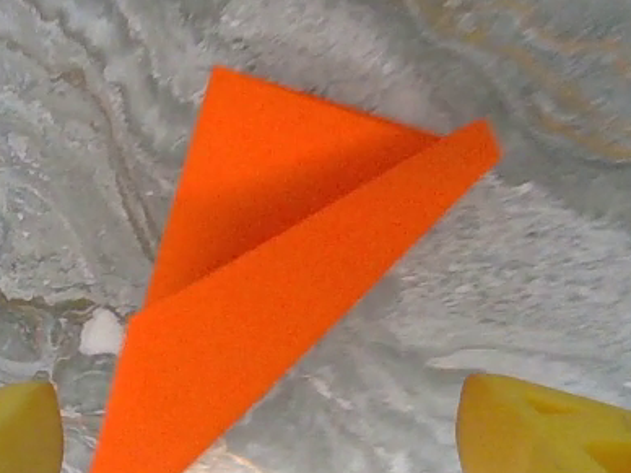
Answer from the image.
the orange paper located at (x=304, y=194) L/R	right
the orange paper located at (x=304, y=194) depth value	19.2 centimeters
